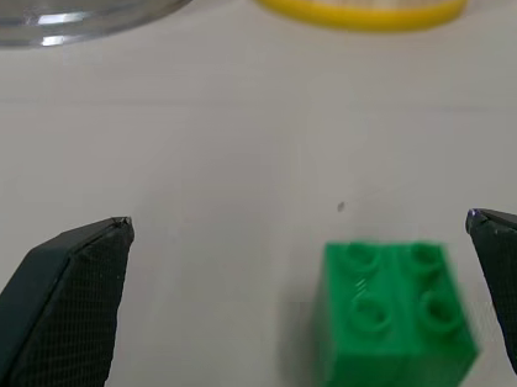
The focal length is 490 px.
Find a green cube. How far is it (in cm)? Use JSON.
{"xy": [395, 330], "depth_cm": 10.5}
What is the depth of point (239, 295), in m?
0.156
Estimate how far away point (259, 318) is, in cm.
15.0
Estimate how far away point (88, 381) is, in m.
0.074
